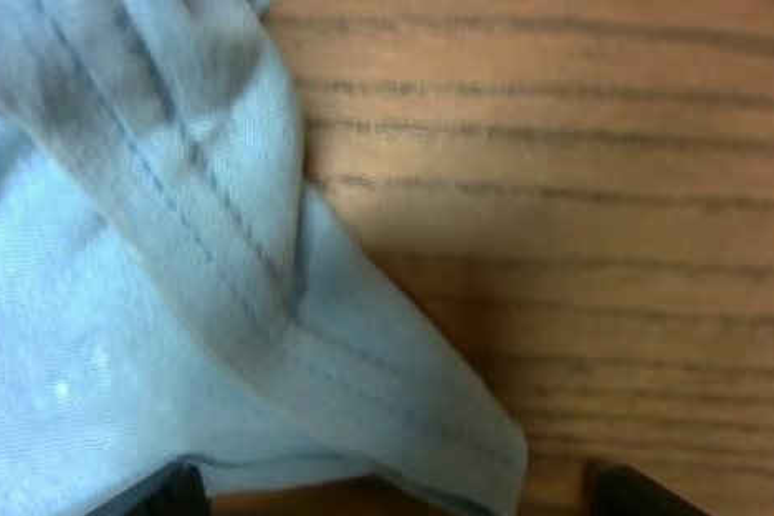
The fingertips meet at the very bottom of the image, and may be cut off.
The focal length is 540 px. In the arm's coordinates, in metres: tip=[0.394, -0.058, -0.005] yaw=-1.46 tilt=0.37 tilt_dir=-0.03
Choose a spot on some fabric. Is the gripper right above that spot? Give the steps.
Fabric: at (139, 313)
Where the gripper would land: (395, 486)
Error right in the picture ~ -0.046 m
Error up in the picture ~ 0.031 m
Picture right, in the arm's axes = (cos(yaw), sin(yaw)) = (cos(-1.46), sin(-1.46)) = (0.111, -0.994)
Picture up, in the arm's axes = (-sin(yaw), cos(yaw)) = (0.994, 0.111)
Move = error right * picture right + error up * picture up = -0.046 * (0.111, -0.994) + 0.031 * (0.994, 0.111) = (0.026, 0.049) m
Goal = tip + move = (0.394, -0.058) + (0.026, 0.049) = (0.420, -0.009) m
Length of the move = sqrt(0.026**2 + 0.049**2) = 0.055 m
Lined up (within 0.02 m)? 0.055 >= 0.02, so no
